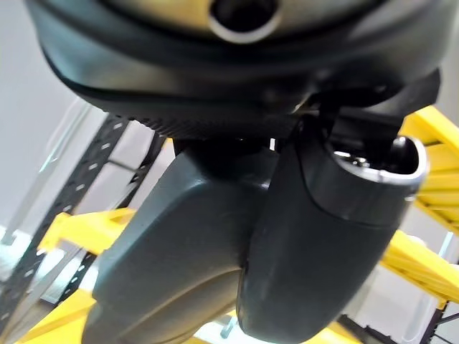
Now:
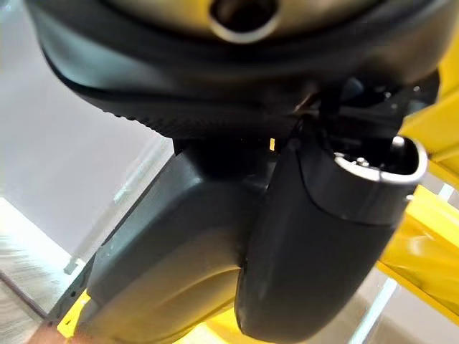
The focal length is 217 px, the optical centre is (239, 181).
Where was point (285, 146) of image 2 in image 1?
on the gripper
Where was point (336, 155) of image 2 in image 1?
on the gripper
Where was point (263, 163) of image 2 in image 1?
on the gripper
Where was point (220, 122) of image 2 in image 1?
on the gripper
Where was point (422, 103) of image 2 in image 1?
on the gripper
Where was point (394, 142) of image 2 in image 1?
on the gripper
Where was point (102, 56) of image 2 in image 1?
on the gripper
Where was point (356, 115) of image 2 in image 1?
on the gripper
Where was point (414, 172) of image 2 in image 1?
on the gripper
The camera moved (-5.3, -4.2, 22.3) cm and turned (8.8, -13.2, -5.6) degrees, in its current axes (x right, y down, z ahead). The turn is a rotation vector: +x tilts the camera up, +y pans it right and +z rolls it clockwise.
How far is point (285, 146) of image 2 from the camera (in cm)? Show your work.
Match in image 1: it moves with the camera, so can't triangulate
Depth by eye ≈ 6.4 cm
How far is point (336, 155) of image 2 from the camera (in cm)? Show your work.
Match in image 1: it moves with the camera, so can't triangulate
Depth by eye ≈ 5.4 cm
